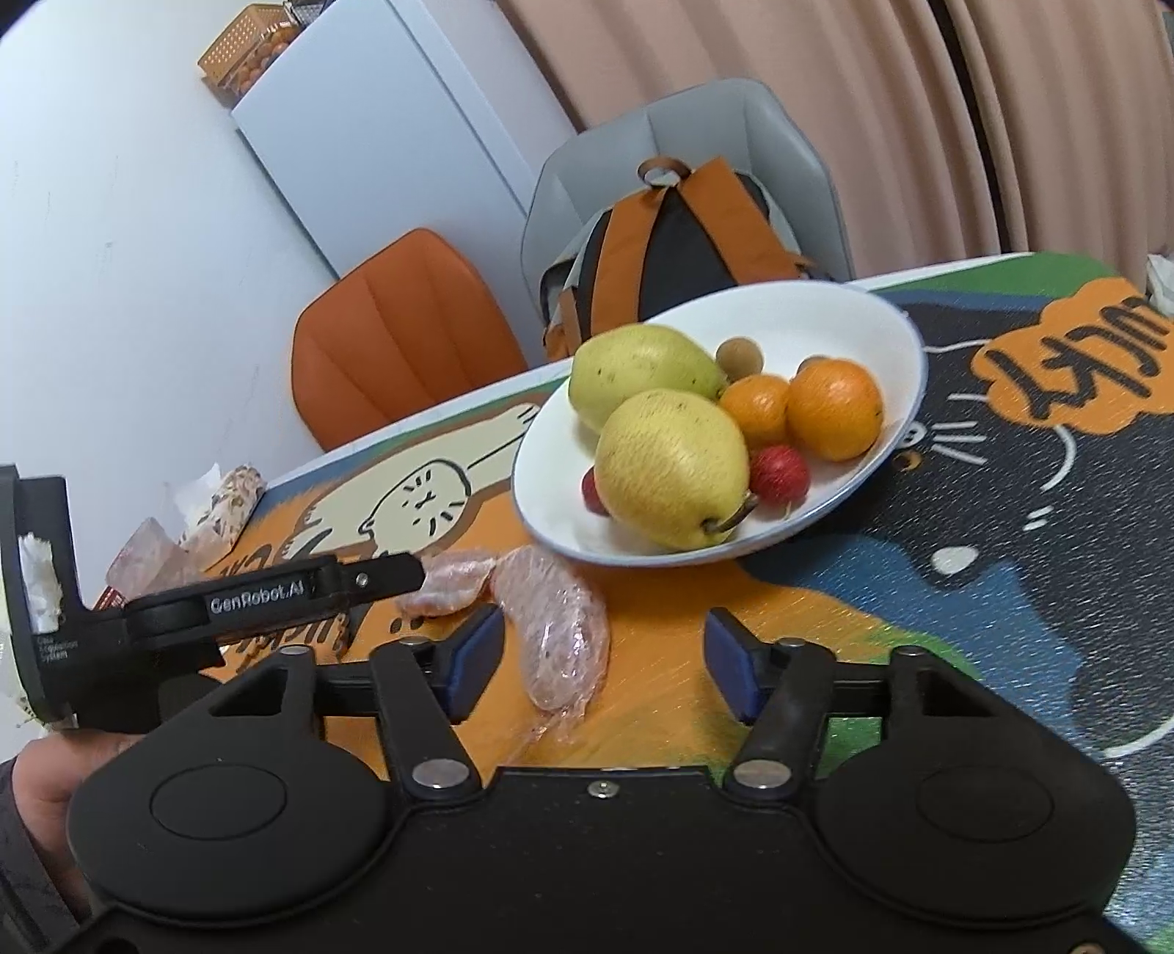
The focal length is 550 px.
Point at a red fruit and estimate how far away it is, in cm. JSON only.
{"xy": [780, 478], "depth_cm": 20.2}
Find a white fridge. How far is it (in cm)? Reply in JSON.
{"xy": [397, 117], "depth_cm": 82.6}
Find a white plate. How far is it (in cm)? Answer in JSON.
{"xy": [792, 319], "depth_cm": 28.4}
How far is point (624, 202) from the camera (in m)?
0.658
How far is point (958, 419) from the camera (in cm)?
21.0
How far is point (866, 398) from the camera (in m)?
0.192
